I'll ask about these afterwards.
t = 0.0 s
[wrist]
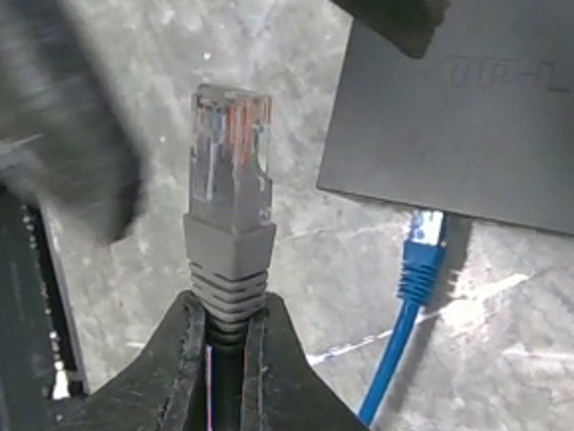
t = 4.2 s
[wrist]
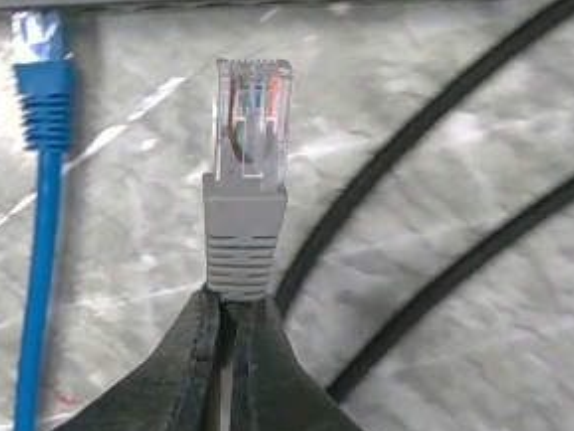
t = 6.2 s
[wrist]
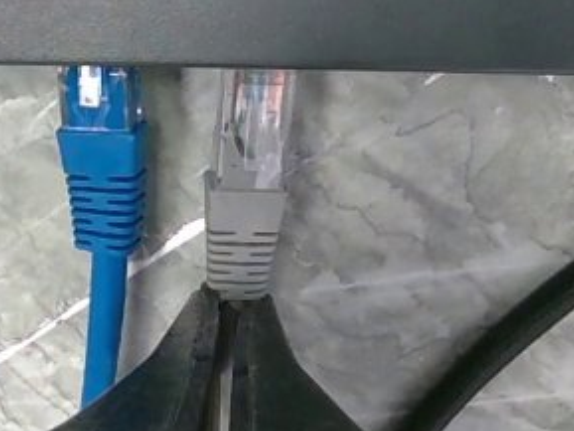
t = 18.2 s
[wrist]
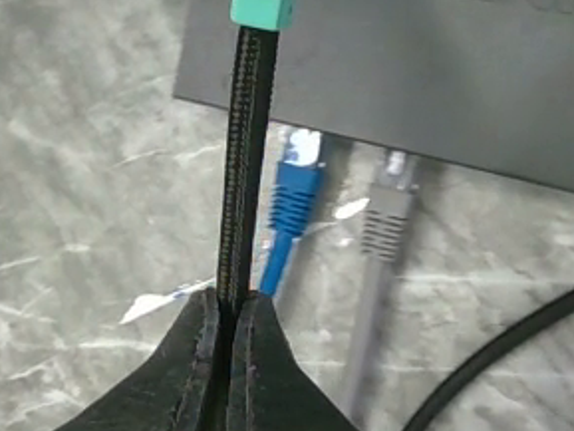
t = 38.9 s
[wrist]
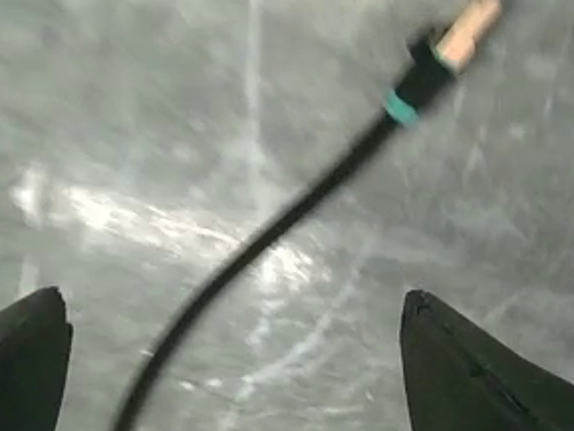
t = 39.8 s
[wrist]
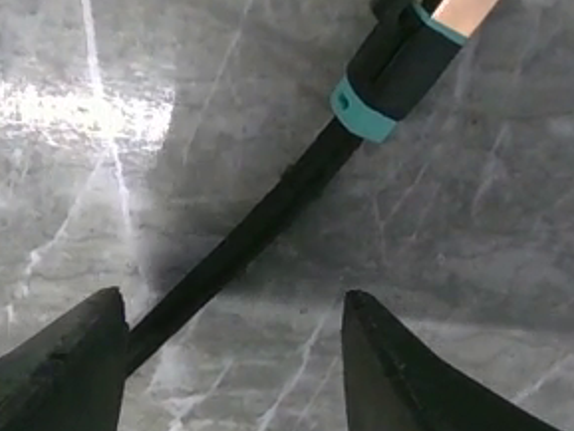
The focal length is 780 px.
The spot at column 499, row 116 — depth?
Approximately 13.5 cm.
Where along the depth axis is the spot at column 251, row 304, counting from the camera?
Approximately 15.9 cm.
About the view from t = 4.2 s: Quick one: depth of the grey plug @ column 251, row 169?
Approximately 12.7 cm.
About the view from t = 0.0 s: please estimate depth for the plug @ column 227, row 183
Approximately 11.9 cm.
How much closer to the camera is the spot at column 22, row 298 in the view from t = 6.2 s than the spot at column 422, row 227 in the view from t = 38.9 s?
9.2 cm.
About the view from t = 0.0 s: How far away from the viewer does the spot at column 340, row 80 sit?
Approximately 29.7 cm.
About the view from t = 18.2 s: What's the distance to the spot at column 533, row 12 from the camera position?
Approximately 20.5 cm.
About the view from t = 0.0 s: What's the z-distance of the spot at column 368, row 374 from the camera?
Approximately 30.4 cm.
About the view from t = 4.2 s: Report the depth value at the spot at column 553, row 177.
Approximately 21.0 cm.
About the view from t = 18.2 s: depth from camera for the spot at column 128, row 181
Approximately 28.1 cm.
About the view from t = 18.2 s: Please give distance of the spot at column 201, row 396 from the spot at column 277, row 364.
Approximately 1.4 cm.
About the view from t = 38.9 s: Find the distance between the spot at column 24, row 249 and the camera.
Approximately 28.9 cm.
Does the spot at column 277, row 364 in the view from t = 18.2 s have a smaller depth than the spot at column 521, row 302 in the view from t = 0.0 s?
Yes.
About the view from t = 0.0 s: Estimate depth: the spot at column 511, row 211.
Approximately 25.8 cm.
